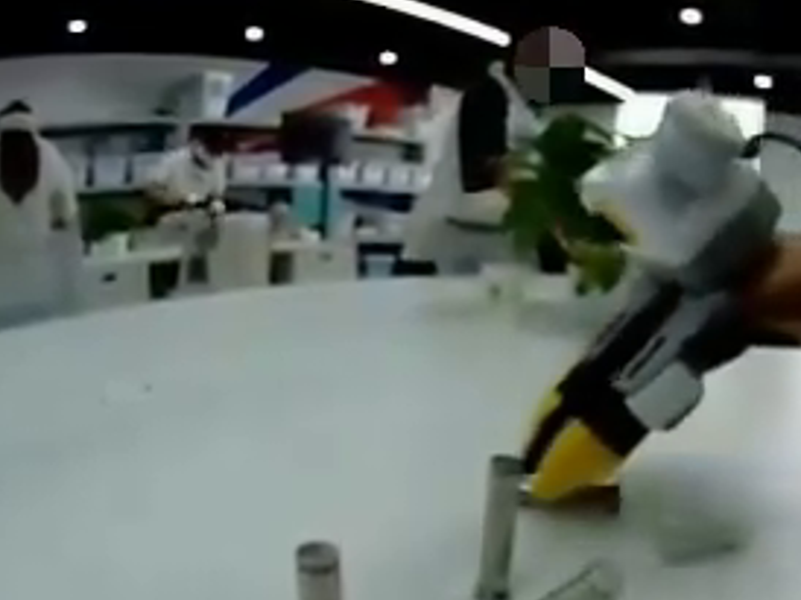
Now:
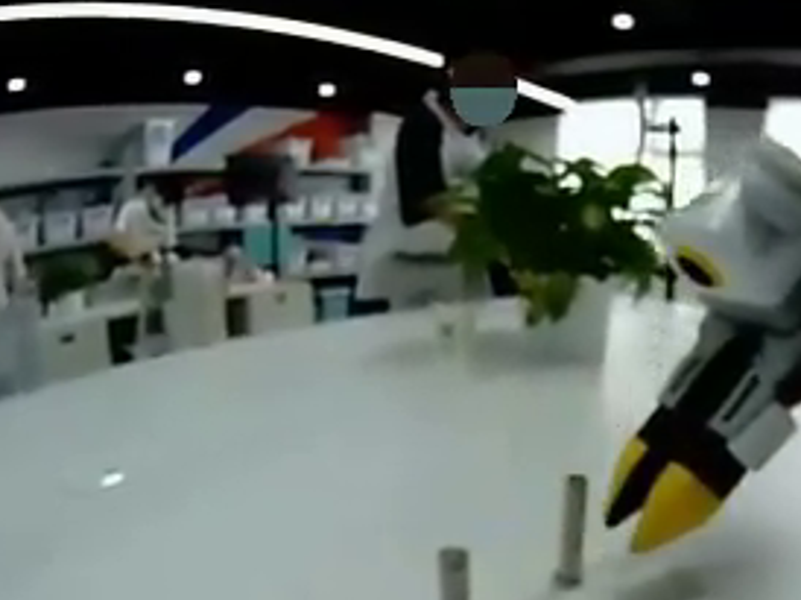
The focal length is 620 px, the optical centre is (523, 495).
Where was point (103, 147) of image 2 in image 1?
[159, 96]
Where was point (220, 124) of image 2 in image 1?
[279, 82]
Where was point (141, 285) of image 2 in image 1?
[187, 233]
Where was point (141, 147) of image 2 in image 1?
[197, 99]
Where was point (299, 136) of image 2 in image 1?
[357, 101]
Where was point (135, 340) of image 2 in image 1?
[176, 285]
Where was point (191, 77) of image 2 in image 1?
[253, 33]
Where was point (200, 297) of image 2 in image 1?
[244, 248]
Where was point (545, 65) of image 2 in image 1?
[608, 54]
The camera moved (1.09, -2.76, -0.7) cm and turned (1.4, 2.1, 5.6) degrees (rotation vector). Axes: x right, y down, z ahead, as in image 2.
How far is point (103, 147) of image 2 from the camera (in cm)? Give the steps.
Same point in image 1: (159, 96)
Lens distortion: too large to triangulate
Estimated depth ≈ 321.0 cm
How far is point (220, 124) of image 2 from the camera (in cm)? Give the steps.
Same point in image 1: (279, 82)
Lens distortion: too large to triangulate
Estimated depth ≈ 375.3 cm
